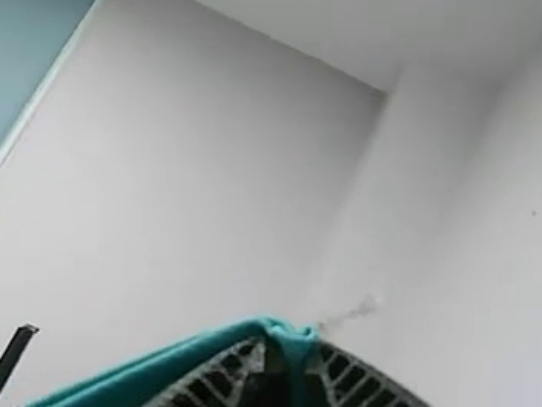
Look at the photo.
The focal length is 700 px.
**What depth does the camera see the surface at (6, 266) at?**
2.33m.

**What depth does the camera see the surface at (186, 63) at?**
2.70m.

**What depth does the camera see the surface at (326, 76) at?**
2.76m.

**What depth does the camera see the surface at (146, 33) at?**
2.73m.

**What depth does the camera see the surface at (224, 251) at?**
2.43m.

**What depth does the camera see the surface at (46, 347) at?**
2.24m.

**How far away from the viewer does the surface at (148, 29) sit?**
2.73m.

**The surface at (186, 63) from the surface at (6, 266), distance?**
0.98m.

